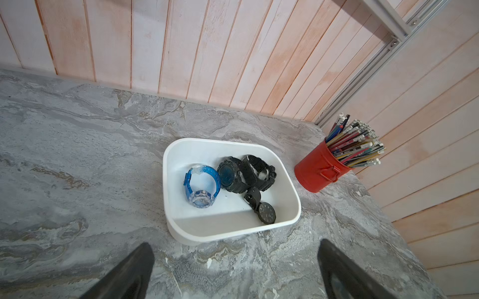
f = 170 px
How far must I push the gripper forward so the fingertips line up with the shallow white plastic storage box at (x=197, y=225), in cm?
13.0 centimetres forward.

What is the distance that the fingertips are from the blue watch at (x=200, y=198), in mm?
The gap is 186 millimetres.

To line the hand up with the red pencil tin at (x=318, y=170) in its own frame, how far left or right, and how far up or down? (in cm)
Move 20.2 centimetres right and 13.3 centimetres down.

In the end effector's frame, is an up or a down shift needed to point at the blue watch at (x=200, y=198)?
You'd move down.

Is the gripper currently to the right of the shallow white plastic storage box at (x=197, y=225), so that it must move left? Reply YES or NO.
YES

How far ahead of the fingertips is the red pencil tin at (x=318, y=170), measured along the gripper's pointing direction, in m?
Something like 0.282 metres.

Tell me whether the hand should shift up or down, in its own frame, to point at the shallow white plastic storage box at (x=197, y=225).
Move down.

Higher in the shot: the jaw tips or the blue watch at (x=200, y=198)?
The blue watch at (x=200, y=198) is higher in the shot.

